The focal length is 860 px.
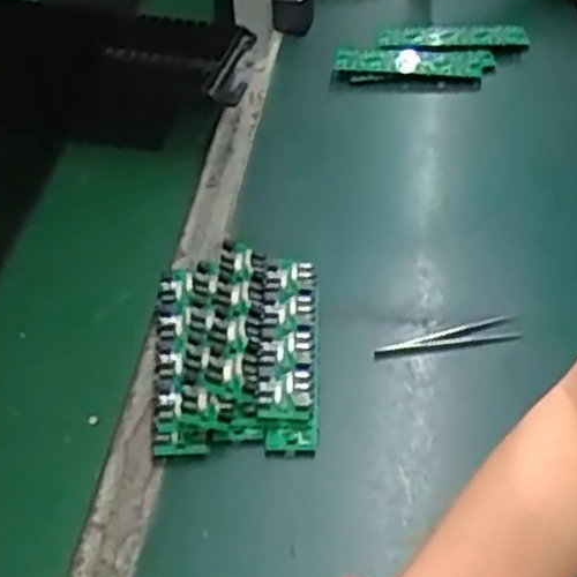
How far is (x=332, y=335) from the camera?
77.6 cm

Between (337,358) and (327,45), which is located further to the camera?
(327,45)

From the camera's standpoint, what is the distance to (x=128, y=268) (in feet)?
3.242

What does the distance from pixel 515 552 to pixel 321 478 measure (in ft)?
0.918

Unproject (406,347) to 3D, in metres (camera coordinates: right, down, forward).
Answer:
(0.106, 0.053, 0.770)

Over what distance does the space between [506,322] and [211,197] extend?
0.342 m

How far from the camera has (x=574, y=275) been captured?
775 millimetres

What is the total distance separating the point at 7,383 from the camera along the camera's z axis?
776 millimetres

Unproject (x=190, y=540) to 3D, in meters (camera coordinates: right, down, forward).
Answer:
(-0.075, 0.193, 0.662)

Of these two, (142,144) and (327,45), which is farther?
(327,45)

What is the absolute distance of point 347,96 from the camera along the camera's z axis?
41.23 inches

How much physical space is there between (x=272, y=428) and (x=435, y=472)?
0.445 feet

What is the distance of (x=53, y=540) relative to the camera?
69.6 centimetres

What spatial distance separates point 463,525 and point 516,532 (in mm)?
26

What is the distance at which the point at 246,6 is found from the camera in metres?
1.047

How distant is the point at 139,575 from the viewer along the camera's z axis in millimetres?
642

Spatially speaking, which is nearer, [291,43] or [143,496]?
[143,496]

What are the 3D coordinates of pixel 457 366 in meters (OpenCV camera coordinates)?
(0.149, 0.068, 0.759)

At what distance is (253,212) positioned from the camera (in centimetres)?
92.8

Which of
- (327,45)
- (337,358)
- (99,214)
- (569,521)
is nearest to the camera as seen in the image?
(569,521)

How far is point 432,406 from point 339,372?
84 millimetres

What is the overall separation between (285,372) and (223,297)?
0.095m

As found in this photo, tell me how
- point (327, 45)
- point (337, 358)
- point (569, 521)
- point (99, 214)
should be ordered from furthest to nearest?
1. point (327, 45)
2. point (99, 214)
3. point (337, 358)
4. point (569, 521)
